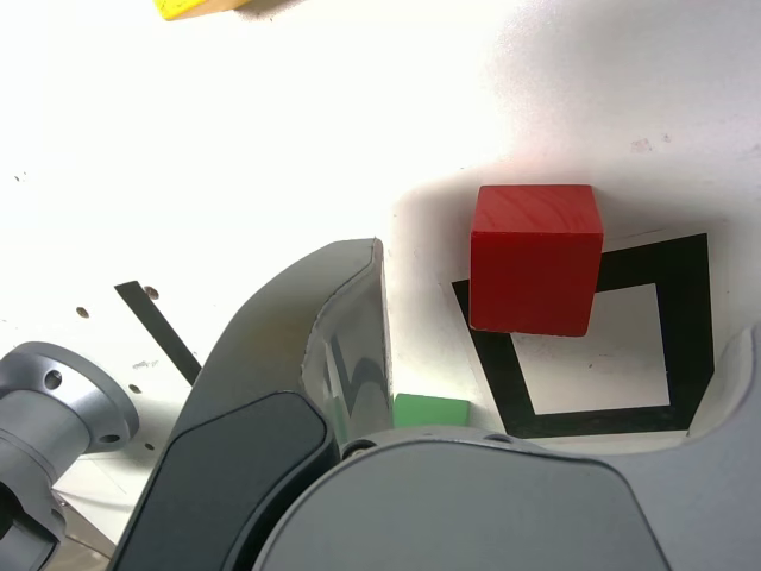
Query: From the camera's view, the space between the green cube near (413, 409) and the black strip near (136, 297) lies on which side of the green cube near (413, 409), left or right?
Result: Left.
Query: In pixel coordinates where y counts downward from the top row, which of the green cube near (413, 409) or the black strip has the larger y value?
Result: The green cube.
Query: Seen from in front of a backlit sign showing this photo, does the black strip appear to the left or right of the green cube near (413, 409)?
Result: Left.
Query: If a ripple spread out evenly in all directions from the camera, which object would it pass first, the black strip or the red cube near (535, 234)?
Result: The red cube.
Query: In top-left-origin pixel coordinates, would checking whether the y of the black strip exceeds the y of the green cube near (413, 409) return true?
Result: No.
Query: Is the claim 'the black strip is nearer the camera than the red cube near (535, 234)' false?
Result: Yes.
